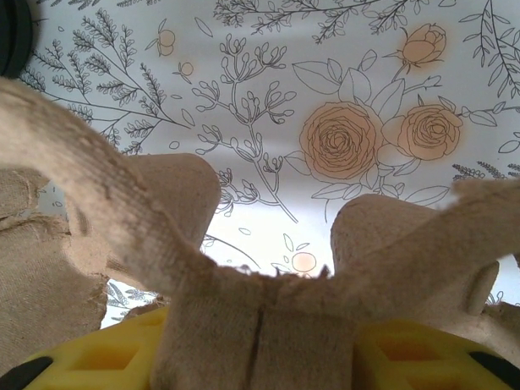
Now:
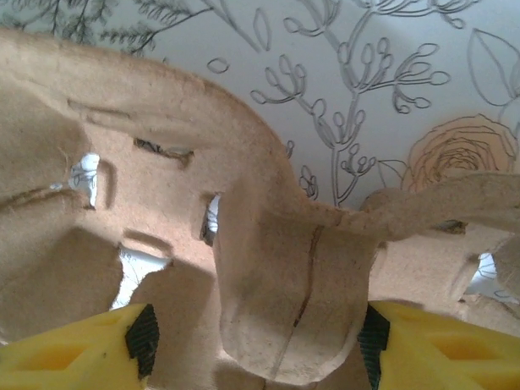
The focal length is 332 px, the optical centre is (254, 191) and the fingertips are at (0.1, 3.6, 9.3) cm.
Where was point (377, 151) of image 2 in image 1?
[279, 151]
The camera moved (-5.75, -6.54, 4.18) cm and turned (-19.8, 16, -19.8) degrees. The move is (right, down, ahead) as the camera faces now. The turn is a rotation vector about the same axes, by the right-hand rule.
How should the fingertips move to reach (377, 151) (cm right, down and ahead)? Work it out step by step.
Match in image 1: (279, 151)
Lens distortion: small
Without the rotation = (279, 151) rotated by (19.8, -16, 19.8) degrees = (219, 20)
Shift in x = 219 - 377 = -158 px
Pixels from centre = 219 - 254 = -35 px
Depth = (focal length * move right - pixels from centre * move ahead) / shift = (332 * (-5.75) - (-35) * 4.18) / (-158) = (-1909 - (-146.3)) / (-158) = -1762.7 / (-158) = 11.2 cm
Right of the camera = (x - centre x) * depth / focal length = (377 - 254) * 11.2 / 332 = 4.1 cm
Down from the camera = (y - centre y) * depth / focal length = (151 - 191) * 11.2 / 332 = -1.3 cm
Offset = (right, down, depth) - fingertips = (4.1, -1.3, 11.2) - (0.1, 3.6, 9.3) = (4.0, -4.9, 1.9) cm
Would the fingertips close on that exact spot? no
